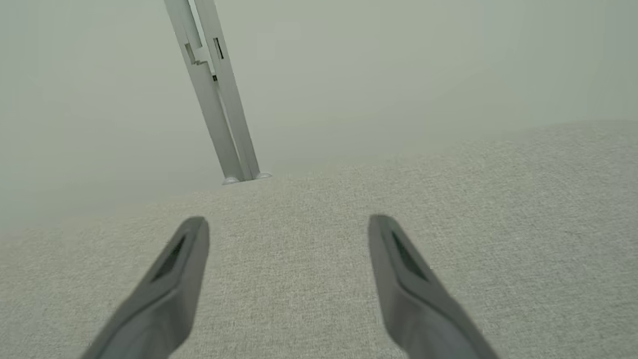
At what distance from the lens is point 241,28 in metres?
0.675

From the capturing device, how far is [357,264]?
0.302 metres

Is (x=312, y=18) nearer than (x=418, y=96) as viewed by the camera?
Yes

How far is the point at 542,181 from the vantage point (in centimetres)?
37.1

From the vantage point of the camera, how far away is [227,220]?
39.0cm

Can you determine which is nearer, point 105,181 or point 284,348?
point 284,348

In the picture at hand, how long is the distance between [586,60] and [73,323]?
839 millimetres

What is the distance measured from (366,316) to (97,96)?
686 mm

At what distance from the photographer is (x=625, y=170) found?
14.62 inches

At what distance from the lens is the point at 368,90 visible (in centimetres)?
73.4

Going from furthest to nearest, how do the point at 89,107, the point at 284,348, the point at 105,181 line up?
the point at 105,181
the point at 89,107
the point at 284,348

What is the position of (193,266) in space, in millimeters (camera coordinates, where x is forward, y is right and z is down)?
(89, -29, 20)

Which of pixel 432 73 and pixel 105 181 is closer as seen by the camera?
pixel 432 73

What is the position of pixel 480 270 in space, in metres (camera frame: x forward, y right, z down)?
(0.282, 0.108, 0.062)

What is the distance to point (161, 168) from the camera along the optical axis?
793 mm

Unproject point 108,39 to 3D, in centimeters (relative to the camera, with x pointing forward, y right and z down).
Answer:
(67.8, -36.9, -24.7)

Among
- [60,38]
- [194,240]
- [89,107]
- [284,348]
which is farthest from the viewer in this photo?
[89,107]

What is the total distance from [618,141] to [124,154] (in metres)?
0.766

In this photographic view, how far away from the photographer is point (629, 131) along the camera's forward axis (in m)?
0.451

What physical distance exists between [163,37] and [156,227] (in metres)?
0.418

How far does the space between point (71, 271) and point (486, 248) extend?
357mm

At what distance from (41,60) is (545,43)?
2.880ft

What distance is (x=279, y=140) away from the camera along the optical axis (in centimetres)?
77.0
